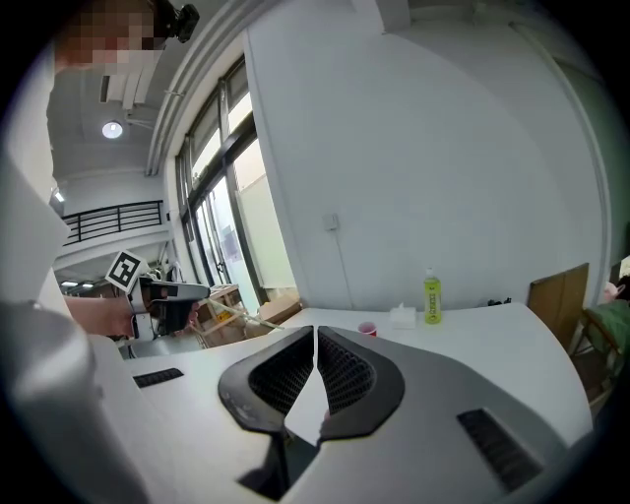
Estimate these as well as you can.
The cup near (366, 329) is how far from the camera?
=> Around 19 inches.
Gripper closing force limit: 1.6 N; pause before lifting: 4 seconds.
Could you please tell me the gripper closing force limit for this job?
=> The gripper closing force limit is 1.6 N.
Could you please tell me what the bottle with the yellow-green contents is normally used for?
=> Holding liquid
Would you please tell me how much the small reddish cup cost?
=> Sorry, the photo can't tell that.
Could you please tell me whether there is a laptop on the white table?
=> No, there is no laptop visible on the table.
